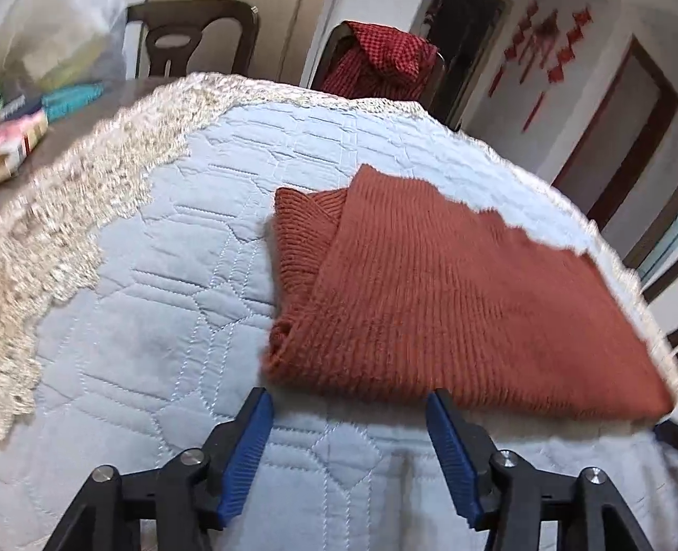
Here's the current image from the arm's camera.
Q1. Does the camera see the surface at 525,383 at a greater distance than the surface at 354,41?
(a) No (b) Yes
A1. (a) No

Q2. Let me know the depth of the surface at 209,342.
(a) 13.1 centimetres (b) 1.4 centimetres (c) 6.2 centimetres (d) 2.9 centimetres
A2. (a) 13.1 centimetres

Q3. What's the camera's distance to the surface at 108,365?
(a) 6.5 centimetres (b) 17.7 centimetres (c) 29.3 centimetres (d) 10.7 centimetres
A3. (d) 10.7 centimetres

Q4. Is the surface at 595,136 more in the foreground than the surface at 354,59?
(a) Yes (b) No
A4. (b) No

Q5. Please give distance of the surface at 525,383 from the surface at 133,252.
(a) 22.4 centimetres (b) 33.4 centimetres
A5. (a) 22.4 centimetres

Q6. Depth reading at the surface at 133,252?
(a) 64.0 centimetres (b) 31.3 centimetres (c) 7.5 centimetres (d) 15.3 centimetres
A6. (d) 15.3 centimetres

Q7. If you measured straight from the surface at 209,342 to the surface at 354,41 with a ruler, what would you get?
(a) 107.9 centimetres (b) 76.4 centimetres
A7. (a) 107.9 centimetres

Q8. What distance is there between the surface at 354,59 and the surface at 108,365?
(a) 62.6 centimetres (b) 106.4 centimetres
A8. (b) 106.4 centimetres

